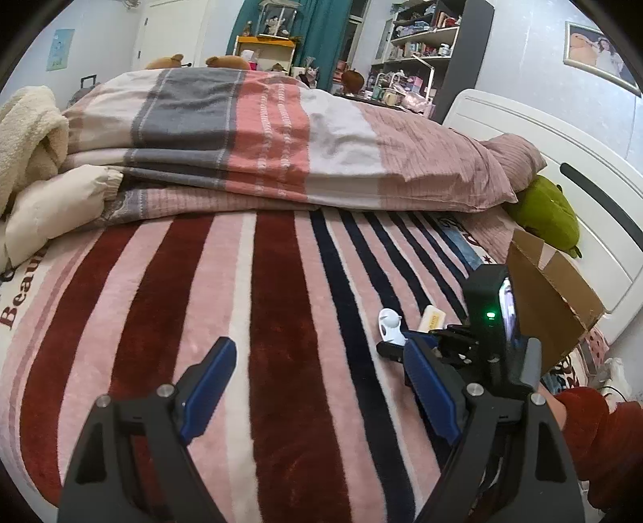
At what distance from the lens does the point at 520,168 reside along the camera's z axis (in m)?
0.524

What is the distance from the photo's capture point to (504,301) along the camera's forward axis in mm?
146

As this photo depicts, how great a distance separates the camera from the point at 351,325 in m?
0.302

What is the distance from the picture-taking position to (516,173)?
53.4cm

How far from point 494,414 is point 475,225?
72.4cm

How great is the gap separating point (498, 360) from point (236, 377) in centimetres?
23.0

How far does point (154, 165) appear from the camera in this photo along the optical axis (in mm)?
336

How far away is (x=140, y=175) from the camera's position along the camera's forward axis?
32.9 centimetres

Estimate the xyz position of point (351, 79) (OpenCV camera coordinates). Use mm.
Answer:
(297, -1823, 1808)

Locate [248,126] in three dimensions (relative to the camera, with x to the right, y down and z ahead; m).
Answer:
(-0.137, -0.276, 0.396)

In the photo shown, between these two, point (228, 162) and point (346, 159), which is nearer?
point (228, 162)

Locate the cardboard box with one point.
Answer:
(551,297)

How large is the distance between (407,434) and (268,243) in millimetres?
333

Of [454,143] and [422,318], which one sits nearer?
[422,318]

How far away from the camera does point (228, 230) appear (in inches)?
15.28

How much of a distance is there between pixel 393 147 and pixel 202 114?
16.66 inches

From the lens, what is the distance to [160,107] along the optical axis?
0.326 meters

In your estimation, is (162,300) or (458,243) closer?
(162,300)
